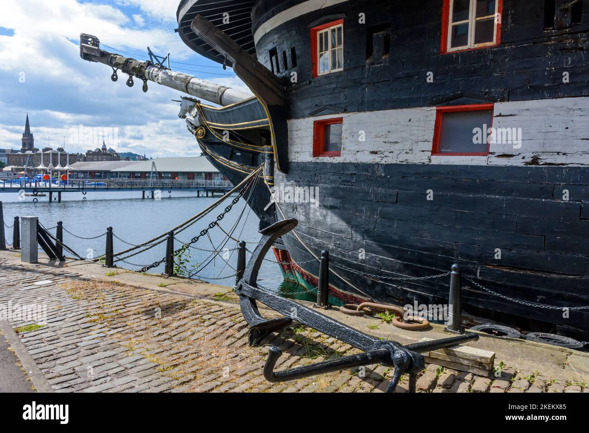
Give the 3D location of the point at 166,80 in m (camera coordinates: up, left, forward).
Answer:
(5.24, 4.96, 16.25)

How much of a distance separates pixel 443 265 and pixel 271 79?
16.5ft

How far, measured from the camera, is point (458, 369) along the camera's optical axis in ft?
13.3

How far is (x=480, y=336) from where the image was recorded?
518 centimetres

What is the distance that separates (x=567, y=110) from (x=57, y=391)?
630 centimetres

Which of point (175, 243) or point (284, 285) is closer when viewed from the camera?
point (284, 285)

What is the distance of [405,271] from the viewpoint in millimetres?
6543

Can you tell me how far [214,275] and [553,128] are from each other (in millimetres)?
12696

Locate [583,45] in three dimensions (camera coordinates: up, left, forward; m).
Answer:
(2.02, -3.41, 4.96)

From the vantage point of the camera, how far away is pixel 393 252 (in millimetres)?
6656

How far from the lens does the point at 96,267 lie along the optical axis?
9664mm

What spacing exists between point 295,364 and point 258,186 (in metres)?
8.00

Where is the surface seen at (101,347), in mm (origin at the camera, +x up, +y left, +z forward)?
(-1514, 2233, 4871)

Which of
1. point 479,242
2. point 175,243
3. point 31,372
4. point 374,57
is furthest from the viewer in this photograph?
point 175,243

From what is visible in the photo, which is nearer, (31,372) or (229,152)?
(31,372)

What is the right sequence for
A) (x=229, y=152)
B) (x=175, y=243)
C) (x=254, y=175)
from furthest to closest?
(x=175, y=243)
(x=229, y=152)
(x=254, y=175)

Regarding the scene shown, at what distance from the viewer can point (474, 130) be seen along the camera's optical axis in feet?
19.5

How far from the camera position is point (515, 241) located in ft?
17.9

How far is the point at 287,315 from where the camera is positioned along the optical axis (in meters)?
3.99

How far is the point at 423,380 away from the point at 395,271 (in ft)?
9.56

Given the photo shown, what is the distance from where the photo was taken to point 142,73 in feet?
57.9
